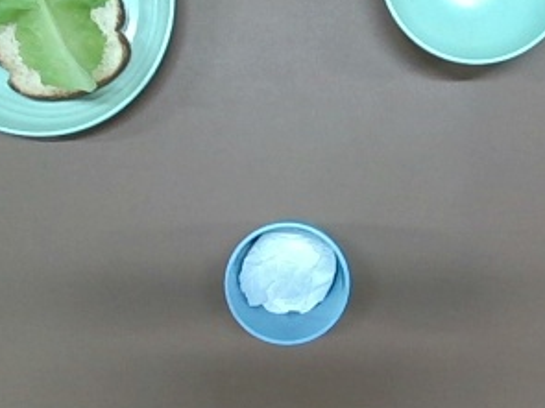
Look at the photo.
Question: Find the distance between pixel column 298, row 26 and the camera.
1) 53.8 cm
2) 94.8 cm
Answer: 1)

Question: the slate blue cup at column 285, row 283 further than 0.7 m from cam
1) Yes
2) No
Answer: 2)

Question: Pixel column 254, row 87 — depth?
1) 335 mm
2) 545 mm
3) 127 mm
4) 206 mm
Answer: 2)

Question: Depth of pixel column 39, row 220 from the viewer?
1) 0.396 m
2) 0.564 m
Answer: 2)

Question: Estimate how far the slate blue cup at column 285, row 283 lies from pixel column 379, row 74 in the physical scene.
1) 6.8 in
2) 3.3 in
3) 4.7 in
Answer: 1)

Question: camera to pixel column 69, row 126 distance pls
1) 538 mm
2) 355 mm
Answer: 1)

